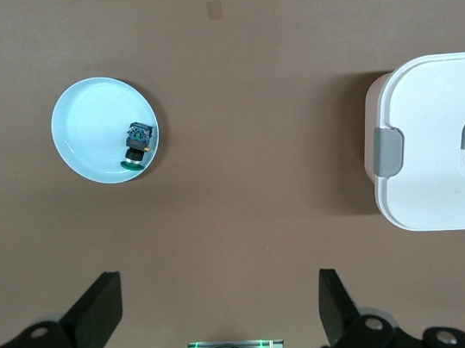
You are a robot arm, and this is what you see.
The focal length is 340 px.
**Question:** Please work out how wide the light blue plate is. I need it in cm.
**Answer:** Roughly 18.4 cm.

